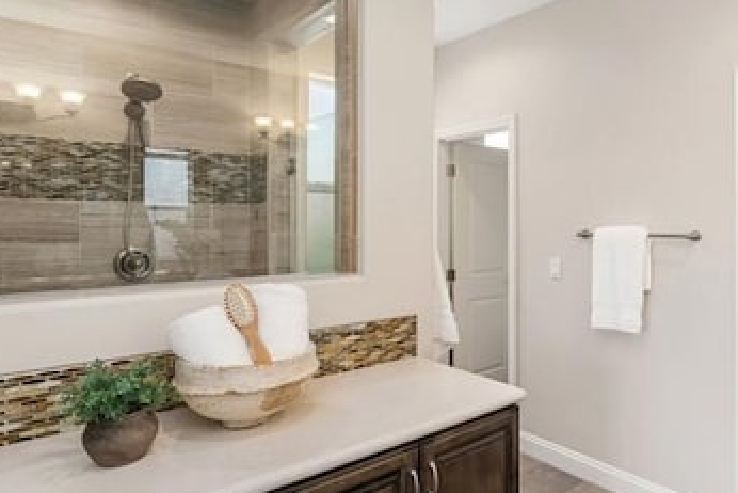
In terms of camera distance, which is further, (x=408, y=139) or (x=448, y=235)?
(x=448, y=235)

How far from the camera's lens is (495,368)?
14.7 feet

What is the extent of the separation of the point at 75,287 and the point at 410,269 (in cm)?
109

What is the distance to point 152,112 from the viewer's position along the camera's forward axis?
2.42m

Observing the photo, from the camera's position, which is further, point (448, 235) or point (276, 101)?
point (448, 235)

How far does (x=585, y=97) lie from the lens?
282 centimetres

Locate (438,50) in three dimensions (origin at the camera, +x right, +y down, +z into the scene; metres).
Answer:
(0.59, -1.55, 4.01)

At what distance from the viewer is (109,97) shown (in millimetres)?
2377

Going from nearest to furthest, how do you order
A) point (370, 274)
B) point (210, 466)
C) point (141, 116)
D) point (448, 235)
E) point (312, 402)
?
1. point (210, 466)
2. point (312, 402)
3. point (370, 274)
4. point (141, 116)
5. point (448, 235)

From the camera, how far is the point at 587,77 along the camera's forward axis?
110 inches

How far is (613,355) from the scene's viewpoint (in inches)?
107

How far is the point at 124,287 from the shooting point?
1809 millimetres

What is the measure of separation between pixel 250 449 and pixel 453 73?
321 cm

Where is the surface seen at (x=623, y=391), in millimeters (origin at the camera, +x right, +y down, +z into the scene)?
(1425, 803, 2658)

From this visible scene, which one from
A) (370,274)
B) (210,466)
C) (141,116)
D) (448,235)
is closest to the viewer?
(210,466)

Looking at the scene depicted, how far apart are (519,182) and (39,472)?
9.04ft

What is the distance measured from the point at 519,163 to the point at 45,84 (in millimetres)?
2416

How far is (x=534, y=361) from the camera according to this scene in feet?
10.7

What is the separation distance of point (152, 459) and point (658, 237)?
230 cm

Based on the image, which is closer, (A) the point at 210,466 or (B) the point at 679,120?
(A) the point at 210,466

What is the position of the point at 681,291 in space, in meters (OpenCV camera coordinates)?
(1.58, 0.23, 2.34)

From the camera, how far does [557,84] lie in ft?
9.83

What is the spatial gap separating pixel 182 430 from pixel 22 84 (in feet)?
4.79
